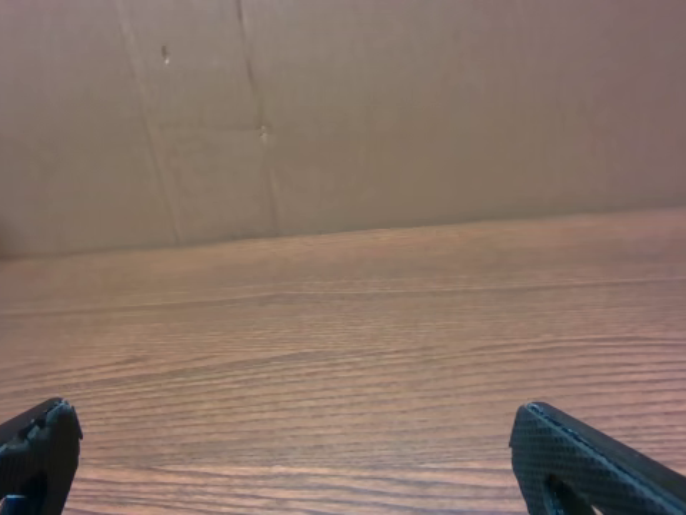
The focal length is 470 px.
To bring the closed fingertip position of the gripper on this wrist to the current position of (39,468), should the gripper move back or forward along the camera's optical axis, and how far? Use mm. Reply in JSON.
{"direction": "back", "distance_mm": 19}

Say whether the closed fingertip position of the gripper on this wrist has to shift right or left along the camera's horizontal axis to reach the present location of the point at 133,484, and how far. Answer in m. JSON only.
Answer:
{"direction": "left", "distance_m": 0.130}

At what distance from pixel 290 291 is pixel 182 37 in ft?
1.085

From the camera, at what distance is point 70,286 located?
563 mm

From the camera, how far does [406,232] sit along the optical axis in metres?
0.621

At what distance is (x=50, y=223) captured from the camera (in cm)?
63.5

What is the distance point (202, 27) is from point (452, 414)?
0.495m

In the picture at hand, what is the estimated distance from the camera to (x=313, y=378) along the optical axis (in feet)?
1.253

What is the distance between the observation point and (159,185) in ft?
2.014

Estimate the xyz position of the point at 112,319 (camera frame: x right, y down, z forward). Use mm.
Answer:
(-253, 68, 485)

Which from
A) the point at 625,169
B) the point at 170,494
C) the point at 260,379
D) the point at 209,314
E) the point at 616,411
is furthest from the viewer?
the point at 625,169

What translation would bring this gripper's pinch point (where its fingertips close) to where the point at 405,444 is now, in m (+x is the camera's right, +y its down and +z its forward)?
(0.051, 0.091, 0.222)

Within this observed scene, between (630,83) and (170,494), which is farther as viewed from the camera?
(630,83)

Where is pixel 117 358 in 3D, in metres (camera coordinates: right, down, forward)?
(-0.214, 0.096, 0.421)

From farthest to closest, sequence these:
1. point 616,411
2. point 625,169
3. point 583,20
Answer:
point 625,169 → point 583,20 → point 616,411

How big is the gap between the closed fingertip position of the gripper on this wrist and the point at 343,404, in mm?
270

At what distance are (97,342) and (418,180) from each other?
433mm

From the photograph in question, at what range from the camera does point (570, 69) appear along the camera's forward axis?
0.573 meters

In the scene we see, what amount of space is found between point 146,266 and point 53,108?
238mm

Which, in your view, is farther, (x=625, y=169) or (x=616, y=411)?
(x=625, y=169)

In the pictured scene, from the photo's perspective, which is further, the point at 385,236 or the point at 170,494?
the point at 385,236

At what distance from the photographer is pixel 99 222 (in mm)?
636

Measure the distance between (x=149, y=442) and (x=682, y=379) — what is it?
0.387 m

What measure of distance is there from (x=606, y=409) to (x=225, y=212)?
0.487 m

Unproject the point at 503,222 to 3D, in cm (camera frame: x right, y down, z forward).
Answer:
(20.7, -4.6, 62.7)

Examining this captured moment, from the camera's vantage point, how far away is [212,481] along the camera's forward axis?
0.975 feet

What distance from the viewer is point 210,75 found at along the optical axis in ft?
1.829
